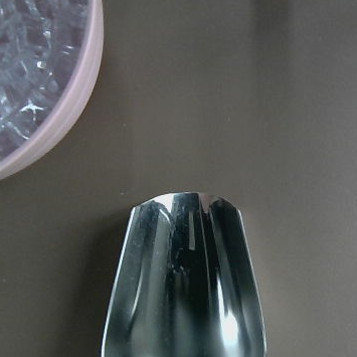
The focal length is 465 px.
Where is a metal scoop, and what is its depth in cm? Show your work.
Location: (185, 333)
Endpoints: (107, 314), (265, 330)
Apparent size = sqrt((265 - 107)**2 + (330 - 314)**2) = 159 px
True size ~ 11.1 cm
Depth = focal length * true size / apparent size = 465 * 11.1 / 159 = 32.5 cm
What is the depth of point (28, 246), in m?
0.356
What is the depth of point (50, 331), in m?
0.352
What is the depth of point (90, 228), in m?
0.356
